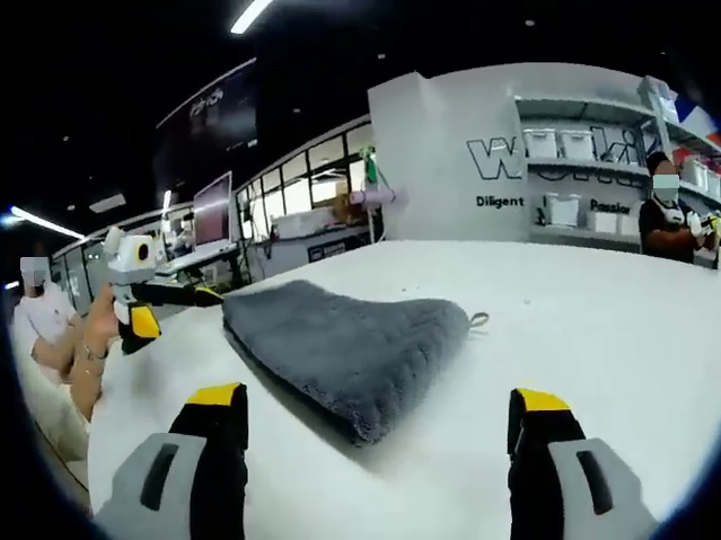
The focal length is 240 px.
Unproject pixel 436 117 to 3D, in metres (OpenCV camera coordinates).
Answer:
(0.820, -1.735, 2.206)

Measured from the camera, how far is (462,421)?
0.146 metres

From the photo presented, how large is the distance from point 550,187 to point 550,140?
2.284ft

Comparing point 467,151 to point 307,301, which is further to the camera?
point 467,151

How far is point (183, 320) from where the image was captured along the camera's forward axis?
461mm

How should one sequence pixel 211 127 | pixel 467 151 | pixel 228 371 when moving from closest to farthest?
pixel 228 371 < pixel 211 127 < pixel 467 151

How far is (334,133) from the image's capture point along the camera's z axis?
3.794m

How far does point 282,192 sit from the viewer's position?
520.2 cm

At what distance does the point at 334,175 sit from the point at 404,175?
76.48 inches

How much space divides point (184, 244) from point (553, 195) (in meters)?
5.324

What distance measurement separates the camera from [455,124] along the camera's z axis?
2.131 meters

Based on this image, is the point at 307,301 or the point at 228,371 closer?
the point at 228,371

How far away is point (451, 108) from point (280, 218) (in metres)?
2.252

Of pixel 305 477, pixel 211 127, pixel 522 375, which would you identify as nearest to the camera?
pixel 305 477

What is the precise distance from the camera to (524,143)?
1.383 m

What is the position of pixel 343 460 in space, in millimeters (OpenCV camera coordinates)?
(-14, 134, 129)

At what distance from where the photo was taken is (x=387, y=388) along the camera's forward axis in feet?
0.481

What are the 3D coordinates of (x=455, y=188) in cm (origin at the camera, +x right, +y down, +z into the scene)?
(101.9, -89.9, 236.2)

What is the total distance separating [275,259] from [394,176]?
5.516ft

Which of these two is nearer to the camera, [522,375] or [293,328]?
[522,375]

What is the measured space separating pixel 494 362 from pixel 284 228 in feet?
8.135

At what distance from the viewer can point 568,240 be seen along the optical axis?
166.9 cm

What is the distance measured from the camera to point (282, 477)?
0.373 ft
